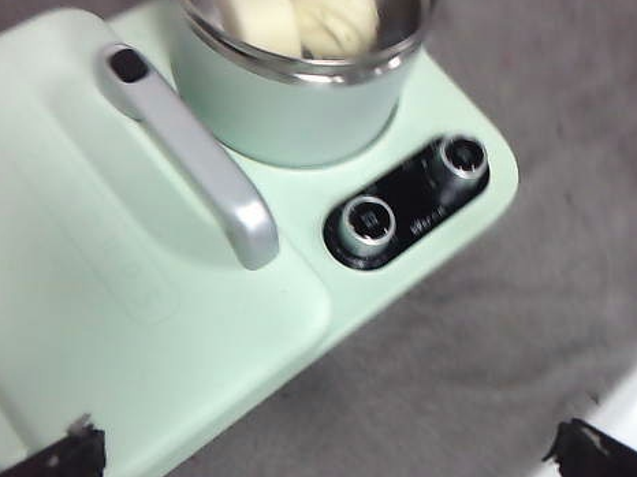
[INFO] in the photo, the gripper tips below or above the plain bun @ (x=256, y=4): below
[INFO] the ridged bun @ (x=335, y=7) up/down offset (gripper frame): up by 0.10 m
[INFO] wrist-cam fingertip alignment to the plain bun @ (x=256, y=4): left by 0.04 m, up by 0.10 m
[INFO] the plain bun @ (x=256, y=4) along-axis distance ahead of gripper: 0.28 m
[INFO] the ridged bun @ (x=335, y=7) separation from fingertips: 0.31 m
